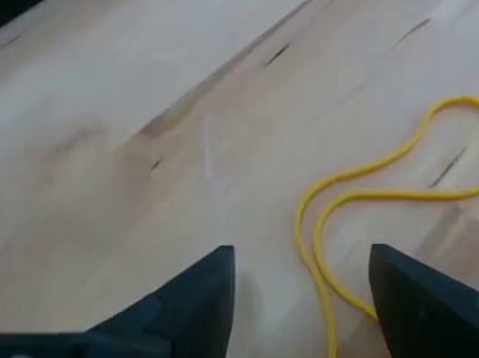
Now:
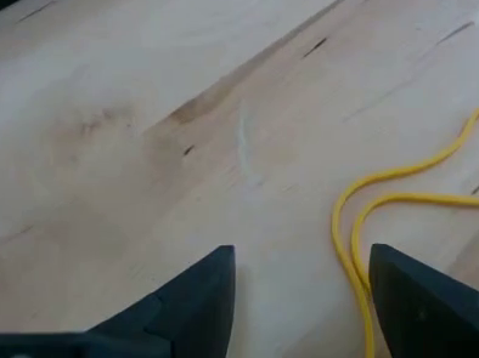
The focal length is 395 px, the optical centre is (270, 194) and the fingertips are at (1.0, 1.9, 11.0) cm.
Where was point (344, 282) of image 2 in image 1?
[308, 280]
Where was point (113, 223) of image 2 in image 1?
[91, 236]
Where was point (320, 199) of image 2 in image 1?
[282, 201]
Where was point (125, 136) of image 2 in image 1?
[99, 154]
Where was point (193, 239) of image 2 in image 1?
[168, 246]
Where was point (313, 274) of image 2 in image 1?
[277, 274]
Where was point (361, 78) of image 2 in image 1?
[321, 82]
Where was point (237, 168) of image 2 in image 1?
[203, 177]
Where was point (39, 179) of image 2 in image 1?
[22, 197]
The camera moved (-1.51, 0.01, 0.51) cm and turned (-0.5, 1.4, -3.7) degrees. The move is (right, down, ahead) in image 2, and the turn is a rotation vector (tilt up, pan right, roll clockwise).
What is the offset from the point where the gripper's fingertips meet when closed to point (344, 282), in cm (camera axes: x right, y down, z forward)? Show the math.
Match in image 1: (308, 280)
Lens distortion: small
Without the rotation = (308, 280) rotated by (0.5, -1.4, 3.7) degrees = (293, 278)
Shift in x = 293 - 344 = -51 px
Pixels from centre = 293 - 270 = 23 px
Depth = (focal length * move right - pixels from centre * move ahead) / shift = (395 * (-1.51) - 23 * 0.51) / (-51) = (-596.45 - 11.73) / (-51) = -608.18 / (-51) = 11.9 cm
Right of the camera = (x - centre x) * depth / focal length = (344 - 270) * 11.9 / 395 = 2.2 cm
Down from the camera = (y - centre y) * depth / focal length = (282 - 194) * 11.9 / 395 = 2.7 cm
Offset = (right, down, depth) - fingertips = (2.2, 2.7, 11.9) - (1.0, 1.9, 11.0) = (1.2, 0.8, 0.9) cm
If I closed now, would that point be between the fingertips? maybe
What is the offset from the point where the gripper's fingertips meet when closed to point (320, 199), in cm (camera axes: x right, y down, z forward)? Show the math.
Match in image 1: (282, 201)
Lens distortion: small
Without the rotation = (282, 201) rotated by (0.5, -1.4, 3.7) degrees = (272, 198)
Shift in x = 272 - 320 = -48 px
Pixels from centre = 272 - 270 = 2 px
Depth = (focal length * move right - pixels from centre * move ahead) / shift = (395 * (-1.51) - 2 * 0.51) / (-48) = (-596.45 - 1.02) / (-48) = -597.47 / (-48) = 12.4 cm
Right of the camera = (x - centre x) * depth / focal length = (320 - 270) * 12.4 / 395 = 1.6 cm
Down from the camera = (y - centre y) * depth / focal length = (199 - 194) * 12.4 / 395 = 0.2 cm
Offset = (right, down, depth) - fingertips = (1.6, 0.2, 12.4) - (1.0, 1.9, 11.0) = (0.6, -1.7, 1.4) cm
If I closed now, would that point be between the fingertips? no
